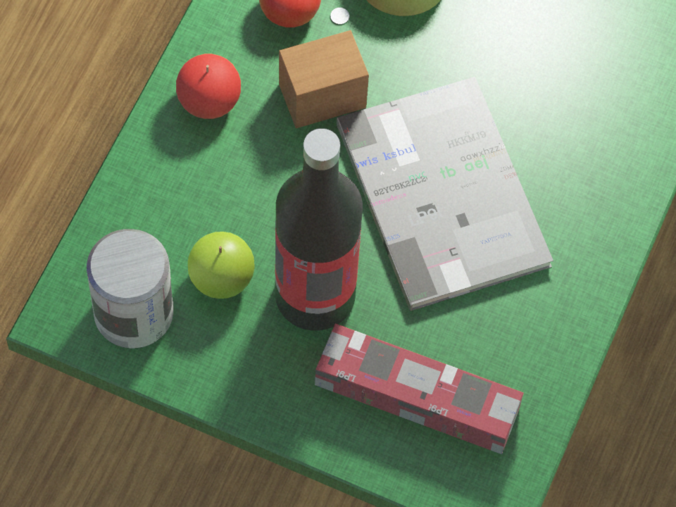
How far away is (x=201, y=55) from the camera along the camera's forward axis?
230.7 cm

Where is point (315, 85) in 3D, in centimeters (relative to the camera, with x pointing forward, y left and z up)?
(227.7, 2.1, 16.0)

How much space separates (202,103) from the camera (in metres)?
2.29

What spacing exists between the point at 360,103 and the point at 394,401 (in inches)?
12.60

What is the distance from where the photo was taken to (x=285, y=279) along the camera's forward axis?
2.17 metres

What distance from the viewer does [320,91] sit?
7.478ft

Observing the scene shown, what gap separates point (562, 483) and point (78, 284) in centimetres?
80.5

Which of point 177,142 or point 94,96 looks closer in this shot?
point 177,142

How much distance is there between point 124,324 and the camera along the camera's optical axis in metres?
2.17

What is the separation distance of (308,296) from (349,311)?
8.5 cm

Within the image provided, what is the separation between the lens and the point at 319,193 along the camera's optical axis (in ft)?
6.66

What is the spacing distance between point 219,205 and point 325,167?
0.32 metres

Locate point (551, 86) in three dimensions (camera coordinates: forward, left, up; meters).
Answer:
(2.359, -0.210, 0.165)

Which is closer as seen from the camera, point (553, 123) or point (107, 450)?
point (553, 123)

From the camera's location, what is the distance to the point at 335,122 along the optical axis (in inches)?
91.95

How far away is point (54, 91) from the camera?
3034 millimetres
